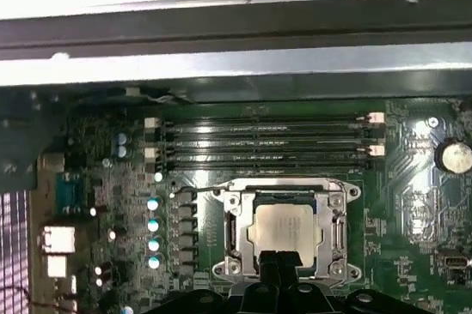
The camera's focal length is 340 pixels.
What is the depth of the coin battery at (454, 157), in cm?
22.3
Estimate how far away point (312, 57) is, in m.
0.09
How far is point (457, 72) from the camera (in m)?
0.09
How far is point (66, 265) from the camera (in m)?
0.23
